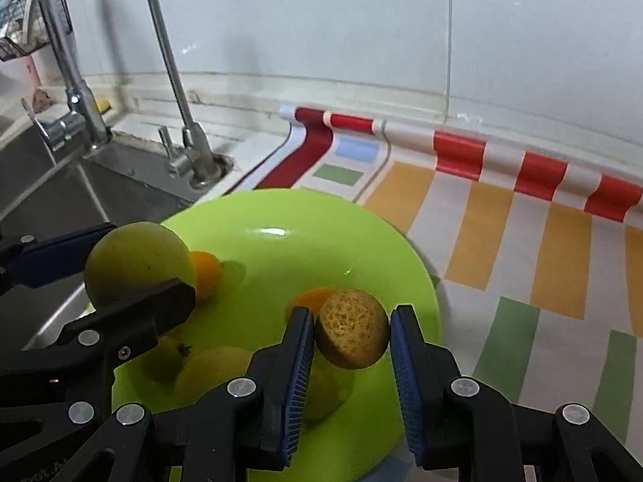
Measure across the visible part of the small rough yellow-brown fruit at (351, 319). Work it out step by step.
Actual span ≈ 2.6 cm
Edge pixels: (348, 288), (356, 369)
Span in pixels = √((356 − 348)² + (369 − 288)²) = 81 px
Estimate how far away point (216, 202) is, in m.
0.272
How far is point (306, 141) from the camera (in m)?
0.369
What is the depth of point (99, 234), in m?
0.139
